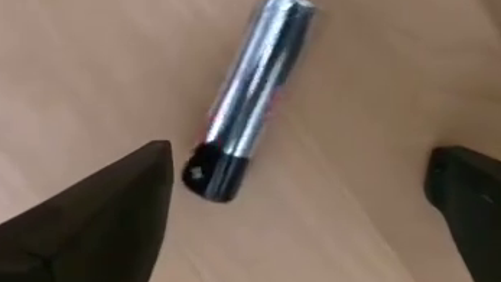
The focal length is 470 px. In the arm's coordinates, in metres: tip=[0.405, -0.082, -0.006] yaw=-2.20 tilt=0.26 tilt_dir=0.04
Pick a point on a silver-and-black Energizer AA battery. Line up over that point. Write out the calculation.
Silver-and-black Energizer AA battery: at (267, 54)
Spot straight below the gripper: (317, 159)
Error right in the image ≈ -0.011 m
Error up in the image ≈ 0.025 m
Image right, in the arm's axes = (cos(yaw), sin(yaw)) = (cos(-2.20), sin(-2.20)) = (-0.589, -0.808)
Image up, in the arm's axes = (-sin(yaw), cos(yaw)) = (0.808, -0.589)
Move = error right × image right + error up × image up = -0.011 × (-0.589, -0.808) + 0.025 × (0.808, -0.589) = (0.027, -0.006) m
Goal = tip + move = (0.405, -0.082) + (0.027, -0.006) = (0.432, -0.088) m
Length of the move = √(0.027² + (-0.006)²) = 0.028 m
Lined up before the move (within 0.02 m)? 0.028 ≥ 0.02, so no
